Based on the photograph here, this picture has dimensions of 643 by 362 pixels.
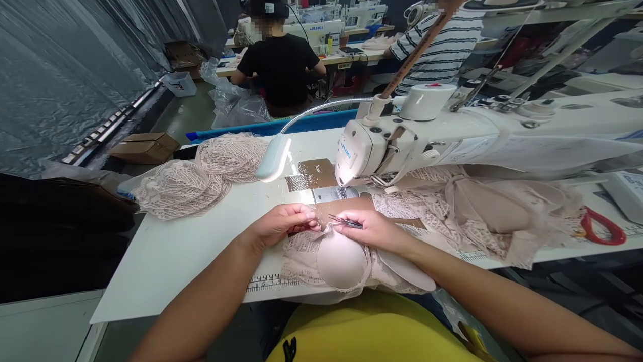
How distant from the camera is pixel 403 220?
331 millimetres

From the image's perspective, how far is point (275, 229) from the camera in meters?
0.228

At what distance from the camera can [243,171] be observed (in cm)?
36.7

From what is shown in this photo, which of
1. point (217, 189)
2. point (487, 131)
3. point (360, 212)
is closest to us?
point (487, 131)

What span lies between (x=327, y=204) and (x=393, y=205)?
0.137 meters

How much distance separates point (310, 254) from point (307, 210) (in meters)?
0.105

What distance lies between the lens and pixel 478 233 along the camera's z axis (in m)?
0.309

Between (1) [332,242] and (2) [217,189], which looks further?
(2) [217,189]

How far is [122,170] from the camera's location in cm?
131.0

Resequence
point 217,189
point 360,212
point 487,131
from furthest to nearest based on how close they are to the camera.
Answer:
1. point 217,189
2. point 360,212
3. point 487,131

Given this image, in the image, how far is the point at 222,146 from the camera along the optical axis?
1.149ft

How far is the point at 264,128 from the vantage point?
0.578 m

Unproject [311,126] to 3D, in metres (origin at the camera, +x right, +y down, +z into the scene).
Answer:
(-0.044, -0.291, 0.643)

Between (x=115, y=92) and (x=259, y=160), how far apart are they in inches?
88.18

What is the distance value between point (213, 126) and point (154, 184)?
4.510ft

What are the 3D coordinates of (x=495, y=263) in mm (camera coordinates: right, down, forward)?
(283, 181, 305)

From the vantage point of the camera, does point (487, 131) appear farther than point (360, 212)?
No

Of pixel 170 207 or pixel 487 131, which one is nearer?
pixel 487 131

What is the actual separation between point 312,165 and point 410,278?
336mm

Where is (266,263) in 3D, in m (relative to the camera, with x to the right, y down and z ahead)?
(-0.096, 0.191, 0.261)

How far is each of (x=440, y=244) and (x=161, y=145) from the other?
2147 millimetres

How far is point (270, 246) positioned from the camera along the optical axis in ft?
0.929

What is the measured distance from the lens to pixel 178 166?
0.305 metres
